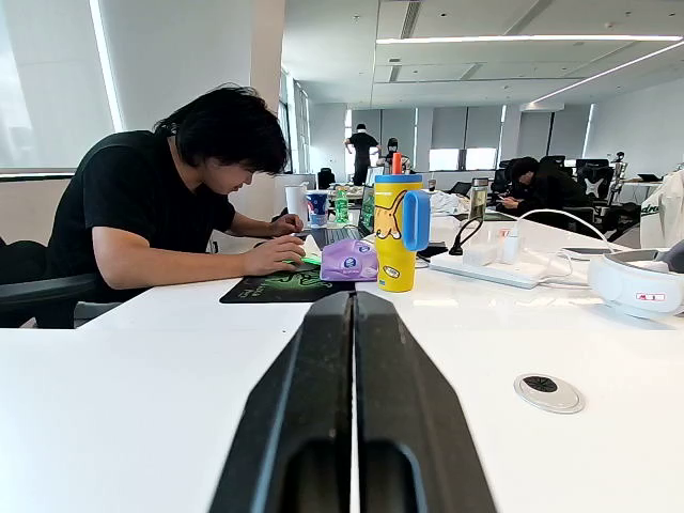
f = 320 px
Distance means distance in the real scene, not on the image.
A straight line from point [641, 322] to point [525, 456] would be 14.1 inches long.
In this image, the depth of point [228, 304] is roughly 21.8 inches.
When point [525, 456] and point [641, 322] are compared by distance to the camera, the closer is point [525, 456].
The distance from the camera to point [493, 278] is 25.1 inches.
